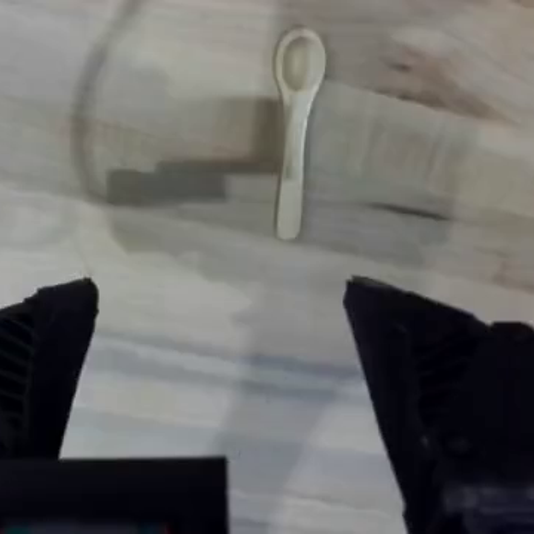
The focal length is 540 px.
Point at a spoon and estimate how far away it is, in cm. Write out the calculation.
Position in the image: (294, 126)
Edges: (299, 28), (299, 235)
Size in pixels = 235 - 28 = 207 px
True size ≈ 11.1 cm
Distance from the camera = focal length · true size / size in pixels = 540 · 11.1 / 207 = 29.0 cm
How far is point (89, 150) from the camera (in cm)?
29.2
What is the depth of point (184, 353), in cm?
34.9
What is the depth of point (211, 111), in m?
0.29
